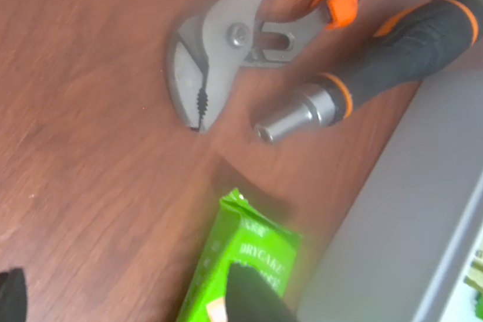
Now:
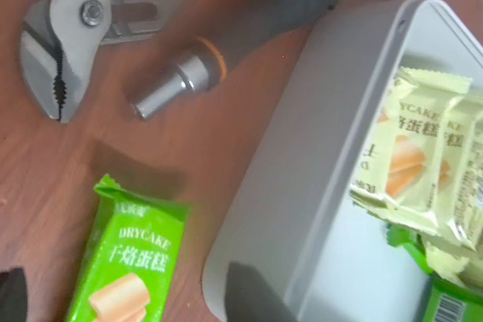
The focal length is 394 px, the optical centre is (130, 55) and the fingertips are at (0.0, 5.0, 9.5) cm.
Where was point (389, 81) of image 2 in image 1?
out of view
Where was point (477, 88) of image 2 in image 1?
out of view
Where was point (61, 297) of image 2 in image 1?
[174, 300]
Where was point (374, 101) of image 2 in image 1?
out of view
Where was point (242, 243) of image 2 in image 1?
[340, 284]
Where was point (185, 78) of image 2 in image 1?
[312, 110]
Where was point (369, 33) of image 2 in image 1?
out of view
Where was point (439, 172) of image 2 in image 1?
out of view
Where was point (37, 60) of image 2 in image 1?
[186, 70]
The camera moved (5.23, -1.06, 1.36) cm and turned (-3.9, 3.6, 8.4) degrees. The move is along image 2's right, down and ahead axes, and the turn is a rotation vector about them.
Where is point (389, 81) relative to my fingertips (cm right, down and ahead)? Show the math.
Match in image 1: out of view, so can't triangulate
Depth by eye ≈ 18.0 cm
Right of the camera = (x - centre x) * depth / focal length = (389 - 130) * 18.0 / 394 = 11.8 cm
Down from the camera = (y - centre y) * depth / focal length = (81 - 55) * 18.0 / 394 = 1.2 cm
Offset = (right, down, depth) - fingertips = (11.8, 1.2, 18.0) - (0.0, 5.0, 9.5) = (11.8, -3.8, 8.5) cm
Between the fingers? no
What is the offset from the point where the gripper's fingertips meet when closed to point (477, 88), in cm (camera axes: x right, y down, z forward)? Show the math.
Match in image 1: out of view, so can't triangulate
Depth by eye ≈ 24.1 cm
Right of the camera = (x - centre x) * depth / focal length = (477 - 130) * 24.1 / 394 = 21.2 cm
Down from the camera = (y - centre y) * depth / focal length = (88 - 55) * 24.1 / 394 = 2.0 cm
Offset = (right, down, depth) - fingertips = (21.2, 2.0, 24.1) - (0.0, 5.0, 9.5) = (21.2, -3.0, 14.6) cm
Between the fingers? no
